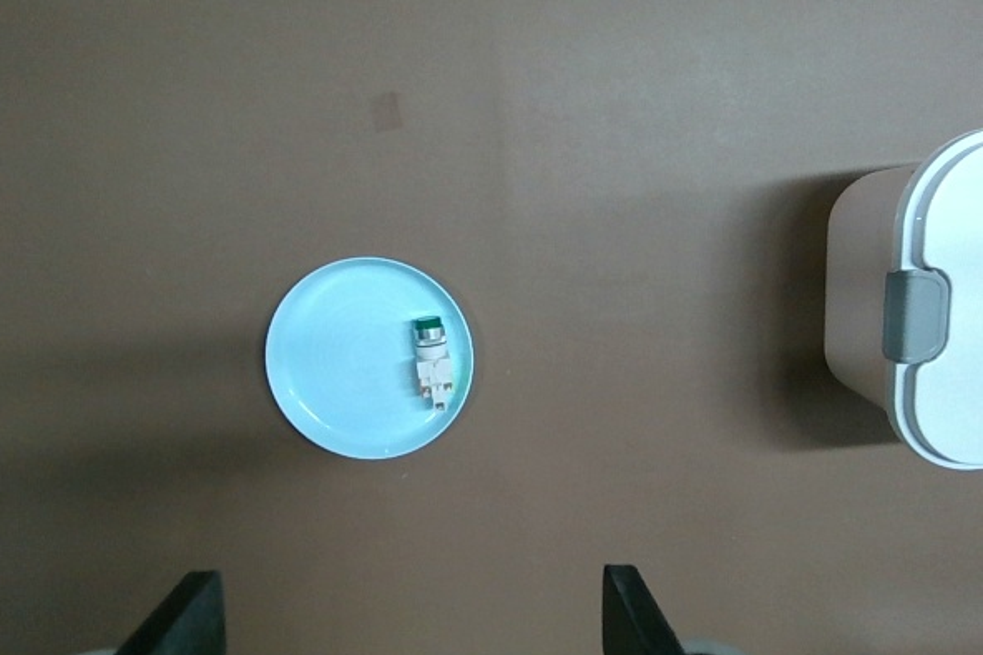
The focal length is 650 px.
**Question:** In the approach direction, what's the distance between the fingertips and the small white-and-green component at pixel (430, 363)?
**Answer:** approx. 39.5 cm

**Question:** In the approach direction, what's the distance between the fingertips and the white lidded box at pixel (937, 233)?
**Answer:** approx. 27.4 cm

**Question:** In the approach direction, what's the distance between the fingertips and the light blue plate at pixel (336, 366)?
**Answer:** approx. 42.5 cm

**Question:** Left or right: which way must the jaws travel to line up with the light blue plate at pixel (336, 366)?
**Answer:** left

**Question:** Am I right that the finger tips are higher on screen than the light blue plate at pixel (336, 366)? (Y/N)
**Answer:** N

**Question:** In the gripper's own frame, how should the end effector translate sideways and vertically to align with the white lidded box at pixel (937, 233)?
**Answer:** 33.2 cm to the right and 11.0 cm up

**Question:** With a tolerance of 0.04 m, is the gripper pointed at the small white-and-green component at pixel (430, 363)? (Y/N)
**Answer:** Y

